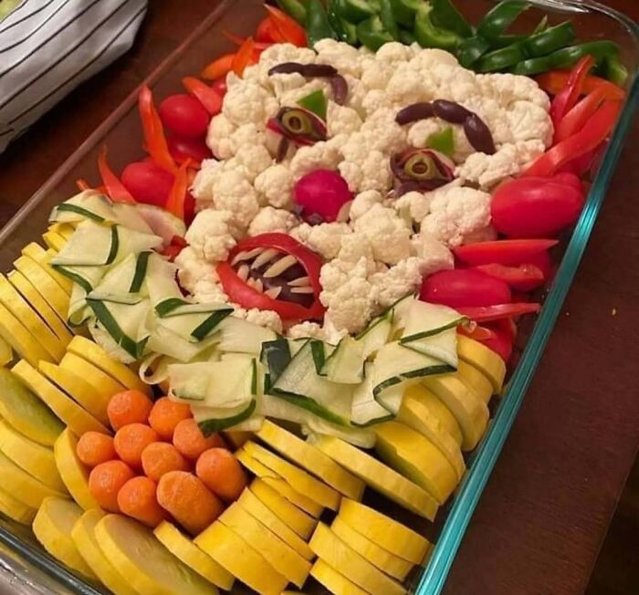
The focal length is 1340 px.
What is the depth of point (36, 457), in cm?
56.4
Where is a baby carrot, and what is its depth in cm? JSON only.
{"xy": [188, 501], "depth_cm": 53.9}
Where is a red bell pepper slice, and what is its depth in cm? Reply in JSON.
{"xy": [262, 298], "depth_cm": 60.7}
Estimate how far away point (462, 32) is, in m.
0.708
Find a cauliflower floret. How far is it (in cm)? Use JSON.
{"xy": [457, 214], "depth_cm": 62.0}
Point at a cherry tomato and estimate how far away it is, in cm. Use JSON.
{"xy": [464, 288], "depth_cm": 59.6}
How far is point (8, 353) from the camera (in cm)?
60.1
